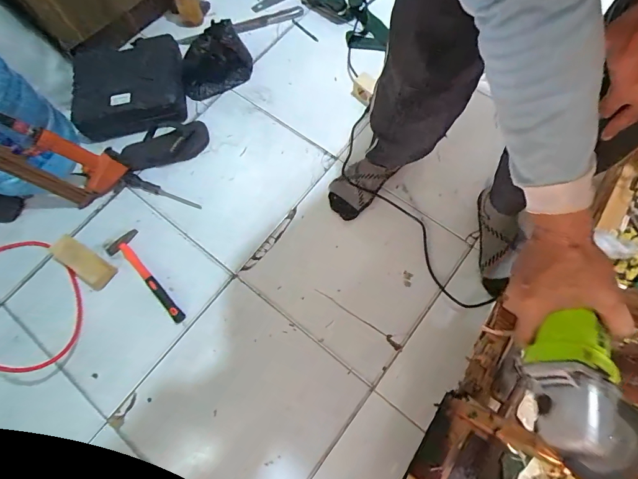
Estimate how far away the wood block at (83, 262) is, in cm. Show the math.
Edge pixels: (57, 240), (109, 282)
Physical span ≈ 15.8 cm
Span in the image = √((109 - 57)² + (282 - 240)²) = 67 px
Focal length ≈ 370 px
Depth = focal length · physical span / span in the image = 370 · 15.8 / 67 = 87.3 cm
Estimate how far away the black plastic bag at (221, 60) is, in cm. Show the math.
Edge pixels: (183, 87), (250, 54)
Physical span ≈ 20.4 cm
Span in the image = √((250 - 183)² + (87 - 54)²) = 75 px
Depth = focal length · physical span / span in the image = 370 · 20.4 / 75 = 100.6 cm
